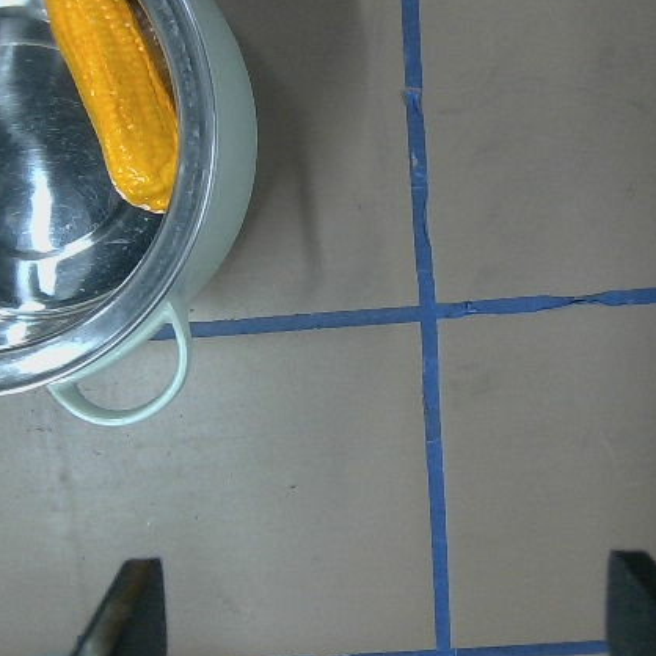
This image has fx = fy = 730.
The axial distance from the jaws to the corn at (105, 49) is 0.195 m.
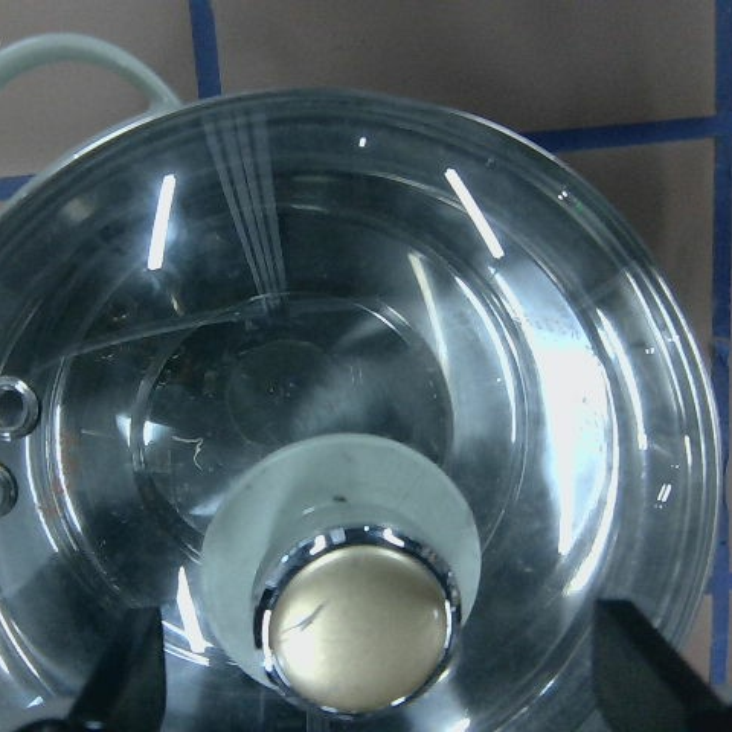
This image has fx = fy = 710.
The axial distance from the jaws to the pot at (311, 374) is 0.137 m.
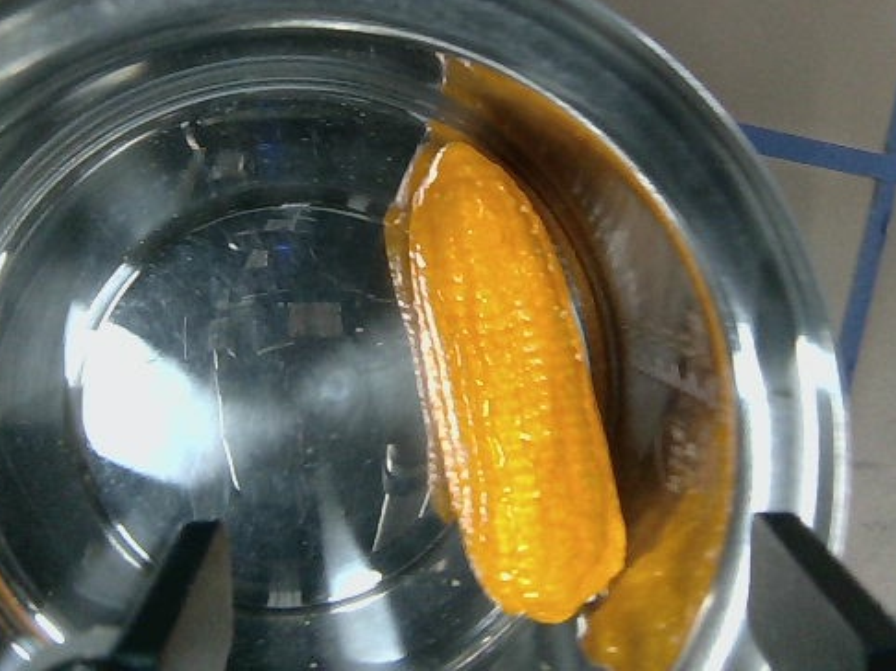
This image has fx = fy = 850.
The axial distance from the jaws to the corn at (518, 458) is 0.066 m.
